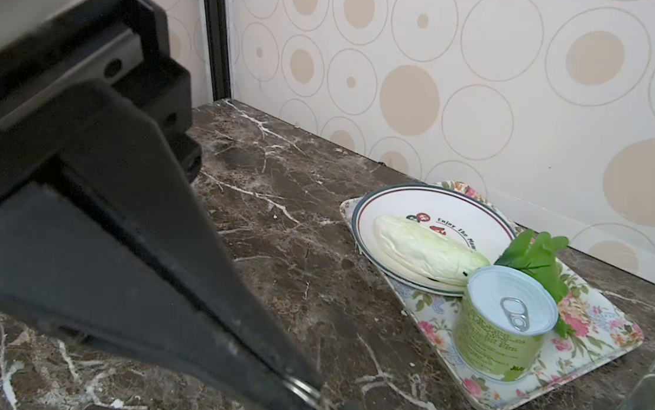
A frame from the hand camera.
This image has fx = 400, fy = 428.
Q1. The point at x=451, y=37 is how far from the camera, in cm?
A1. 55.6 centimeters

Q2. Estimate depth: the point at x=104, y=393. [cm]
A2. 32.1 centimeters

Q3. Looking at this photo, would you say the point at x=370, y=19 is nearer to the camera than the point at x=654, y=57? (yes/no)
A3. No

